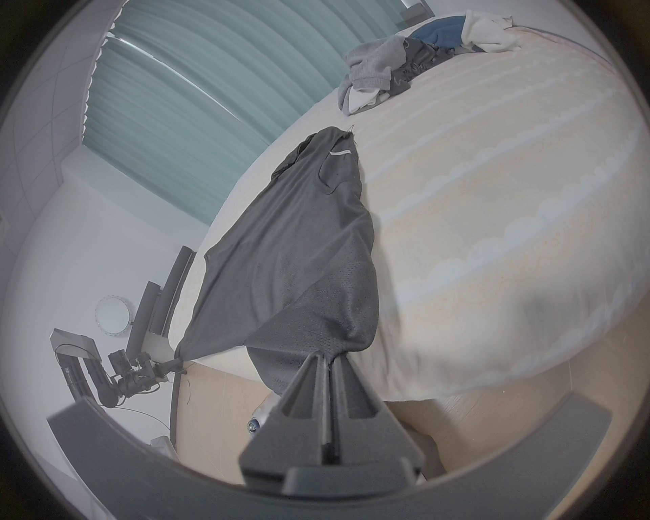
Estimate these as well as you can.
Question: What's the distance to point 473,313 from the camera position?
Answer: 3.2 in

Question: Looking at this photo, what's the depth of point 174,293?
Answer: 67.0 in

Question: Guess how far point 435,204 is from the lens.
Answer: 5.0 in

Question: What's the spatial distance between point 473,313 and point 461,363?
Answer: 1.2 in

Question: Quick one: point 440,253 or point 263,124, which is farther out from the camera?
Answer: point 263,124

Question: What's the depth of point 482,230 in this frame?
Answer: 3.6 in

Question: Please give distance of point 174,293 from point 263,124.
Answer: 83.6 in

